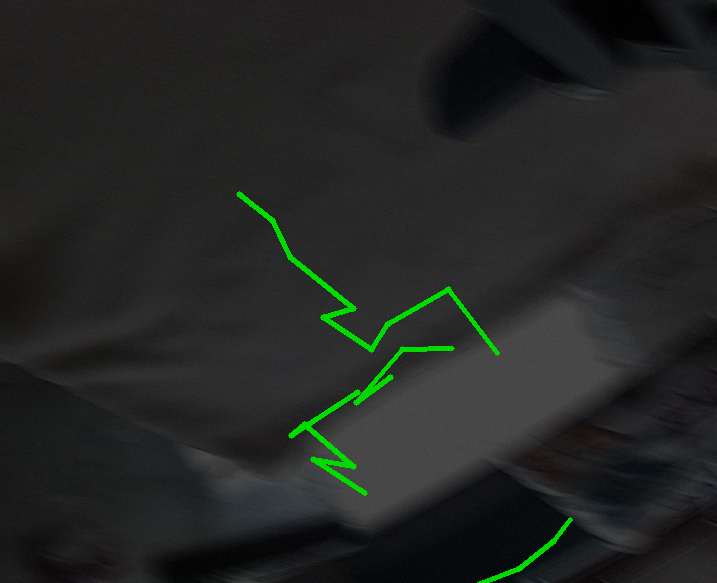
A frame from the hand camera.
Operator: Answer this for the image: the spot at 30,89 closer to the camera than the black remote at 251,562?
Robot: Yes.
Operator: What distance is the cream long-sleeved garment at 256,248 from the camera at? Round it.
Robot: I'd say 23 cm.
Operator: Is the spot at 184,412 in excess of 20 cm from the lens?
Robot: Yes.
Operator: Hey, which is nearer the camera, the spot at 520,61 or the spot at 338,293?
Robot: The spot at 520,61 is nearer the lens.
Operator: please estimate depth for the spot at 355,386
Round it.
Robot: About 34 cm from the camera.
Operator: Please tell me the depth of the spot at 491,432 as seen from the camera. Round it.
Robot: 51 cm, roughly.
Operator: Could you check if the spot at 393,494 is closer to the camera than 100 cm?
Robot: Yes.
